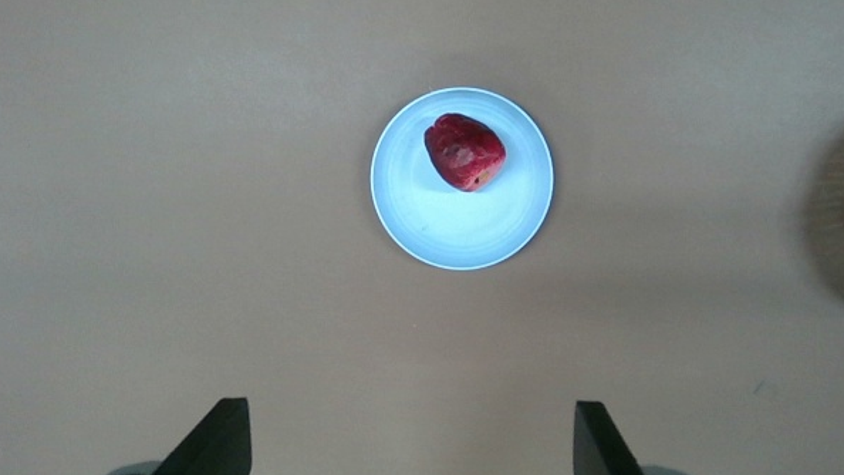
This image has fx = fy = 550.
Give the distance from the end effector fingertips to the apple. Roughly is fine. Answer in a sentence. It's 41 cm.
